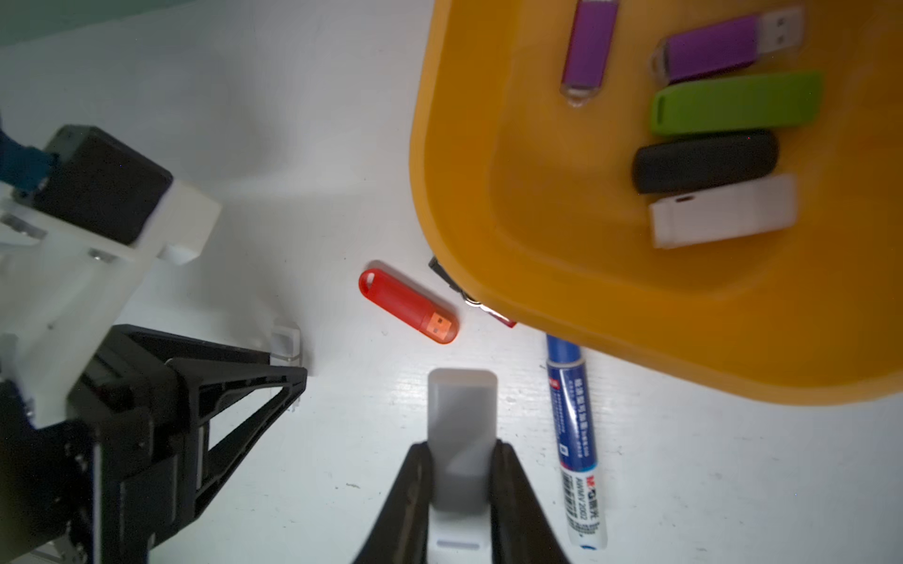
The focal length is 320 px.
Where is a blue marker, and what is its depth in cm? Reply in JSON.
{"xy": [574, 429], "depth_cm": 15.8}
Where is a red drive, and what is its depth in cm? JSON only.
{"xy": [408, 308], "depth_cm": 17.6}
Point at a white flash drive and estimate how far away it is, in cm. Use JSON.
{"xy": [461, 405], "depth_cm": 8.3}
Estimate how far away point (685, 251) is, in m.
0.15
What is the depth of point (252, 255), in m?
0.21
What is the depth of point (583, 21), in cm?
13.5
